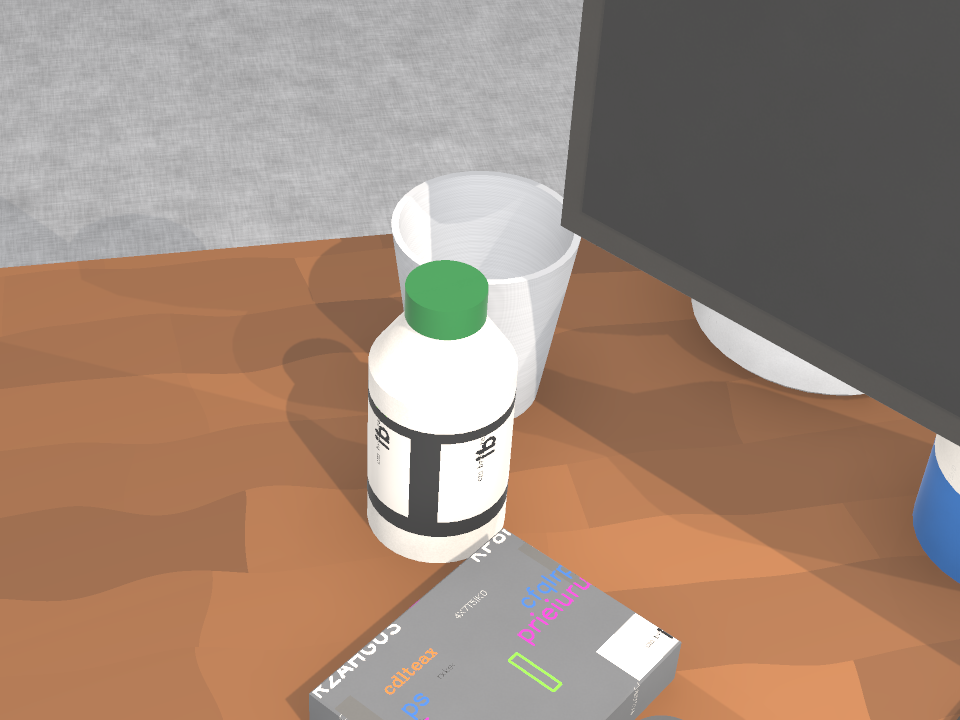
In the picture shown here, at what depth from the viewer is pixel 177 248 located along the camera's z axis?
2012 mm

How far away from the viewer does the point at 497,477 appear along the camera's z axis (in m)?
0.638

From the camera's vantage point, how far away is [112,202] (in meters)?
2.076

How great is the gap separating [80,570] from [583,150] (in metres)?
0.252

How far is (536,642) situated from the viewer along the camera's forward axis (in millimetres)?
596

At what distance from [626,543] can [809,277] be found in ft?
0.567

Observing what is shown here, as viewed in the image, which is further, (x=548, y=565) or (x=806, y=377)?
(x=806, y=377)

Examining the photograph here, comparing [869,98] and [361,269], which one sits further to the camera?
[361,269]

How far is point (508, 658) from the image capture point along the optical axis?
59.0cm

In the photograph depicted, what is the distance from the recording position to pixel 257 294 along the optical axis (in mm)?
773

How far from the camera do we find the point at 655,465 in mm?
700

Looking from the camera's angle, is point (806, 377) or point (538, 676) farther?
point (806, 377)

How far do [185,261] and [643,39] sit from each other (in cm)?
32.5

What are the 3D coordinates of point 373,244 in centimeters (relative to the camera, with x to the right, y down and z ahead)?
(-5.1, -5.6, 80.6)

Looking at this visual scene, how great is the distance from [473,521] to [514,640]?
2.43 inches

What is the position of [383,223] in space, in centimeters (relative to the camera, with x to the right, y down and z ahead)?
(-12.0, -17.0, 207.1)

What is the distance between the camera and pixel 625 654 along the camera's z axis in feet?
1.949
